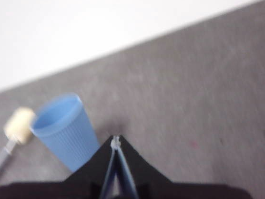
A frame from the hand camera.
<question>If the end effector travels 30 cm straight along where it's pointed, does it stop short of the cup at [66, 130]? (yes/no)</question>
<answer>no</answer>
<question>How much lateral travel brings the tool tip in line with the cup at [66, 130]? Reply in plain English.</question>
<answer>Close to 6.8 cm left.</answer>
